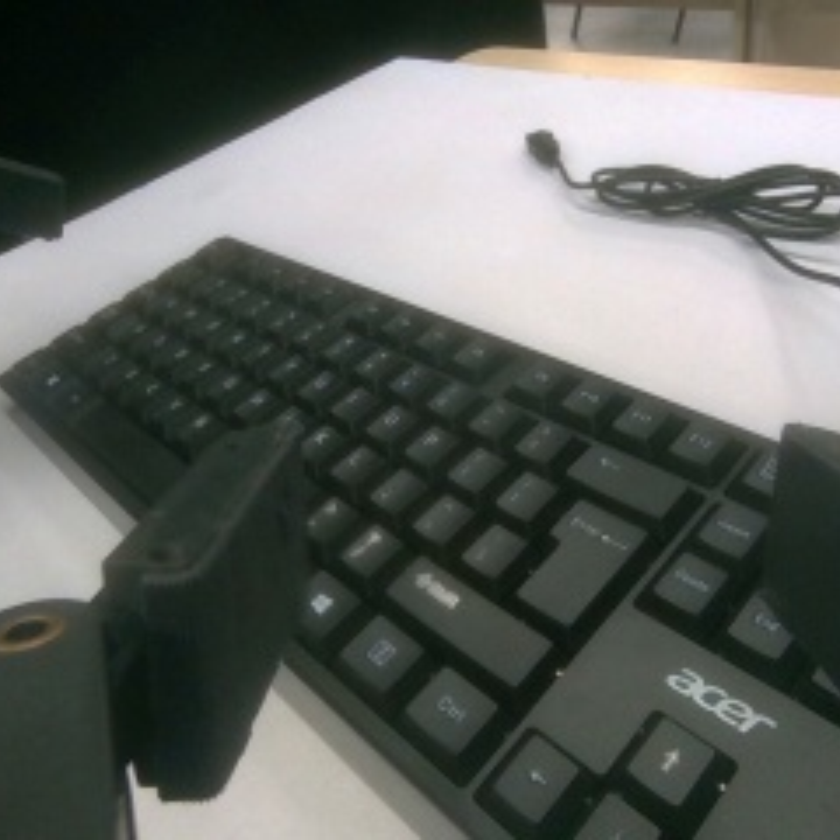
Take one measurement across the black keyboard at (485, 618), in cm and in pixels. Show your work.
Real span ≈ 12.4 cm
Edges: (368, 741), (685, 409)
Span in pixels = √((685 - 368)² + (741 - 409)²) = 459 px
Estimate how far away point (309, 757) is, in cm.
18.8
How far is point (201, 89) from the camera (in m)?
0.582
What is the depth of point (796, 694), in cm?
15.8
